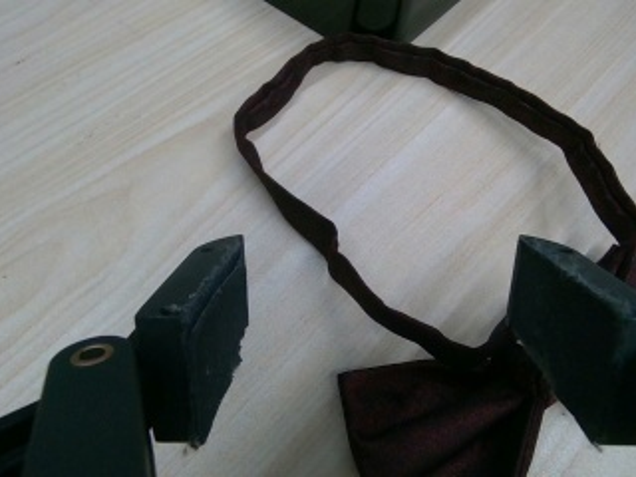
Tell me which of pixel (334, 247) and pixel (98, 40) sits nearer to the lens. Reply in plain English. -> Of the two, pixel (334, 247) and pixel (98, 40), the one nearest the camera is pixel (334, 247).
I'm trying to figure out if pixel (535, 110) or pixel (633, 394) is closer to the camera. Which? Reply in plain English. -> In the depth comparison of pixel (535, 110) and pixel (633, 394), the closer one is pixel (633, 394).
How far away does pixel (78, 205) sit from the point where this was shot? Reply in plain English. -> The z-distance from the camera to pixel (78, 205) is 165 mm.
Pixel (14, 152) — depth? Reply in plain English. -> From the viewpoint of this photo, pixel (14, 152) is 177 mm away.
Camera-to-pixel (122, 122) range? Reply in plain English. -> Pixel (122, 122) has a depth from the camera of 183 mm.
